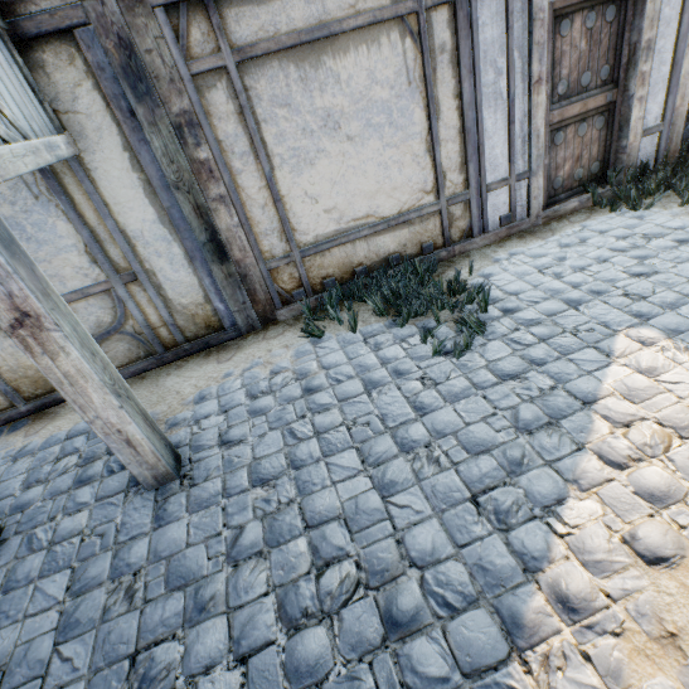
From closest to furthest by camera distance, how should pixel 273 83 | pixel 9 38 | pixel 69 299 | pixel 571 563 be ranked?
pixel 571 563
pixel 9 38
pixel 273 83
pixel 69 299

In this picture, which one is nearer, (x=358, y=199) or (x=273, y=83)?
(x=273, y=83)

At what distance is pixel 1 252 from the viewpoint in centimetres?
211

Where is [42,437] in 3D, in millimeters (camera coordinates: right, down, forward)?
(-2950, 924, 4043)

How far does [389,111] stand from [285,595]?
4200 millimetres

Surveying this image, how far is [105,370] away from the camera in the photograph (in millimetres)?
2633

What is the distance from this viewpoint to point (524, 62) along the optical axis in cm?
419

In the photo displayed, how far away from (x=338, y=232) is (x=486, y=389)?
2.45 metres

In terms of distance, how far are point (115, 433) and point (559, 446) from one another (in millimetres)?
2891

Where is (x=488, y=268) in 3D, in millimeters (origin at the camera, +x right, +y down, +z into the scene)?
(1632, -844, 4522)

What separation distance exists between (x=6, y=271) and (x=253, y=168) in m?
2.41

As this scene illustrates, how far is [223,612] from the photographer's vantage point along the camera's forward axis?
7.06 feet

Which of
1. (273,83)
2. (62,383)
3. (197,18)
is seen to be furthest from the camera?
(273,83)

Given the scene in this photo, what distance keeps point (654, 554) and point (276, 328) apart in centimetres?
381

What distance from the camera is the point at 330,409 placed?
327 centimetres

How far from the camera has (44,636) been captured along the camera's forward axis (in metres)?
2.32

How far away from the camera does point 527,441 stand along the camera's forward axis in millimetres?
2525

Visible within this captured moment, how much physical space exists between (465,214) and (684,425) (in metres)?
3.27

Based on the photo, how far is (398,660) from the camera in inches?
69.3

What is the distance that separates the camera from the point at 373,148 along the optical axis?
13.7 ft

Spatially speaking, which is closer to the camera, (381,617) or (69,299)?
(381,617)

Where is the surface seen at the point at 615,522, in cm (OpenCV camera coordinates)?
(140, 92, 199)

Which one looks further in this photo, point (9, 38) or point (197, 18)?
point (197, 18)
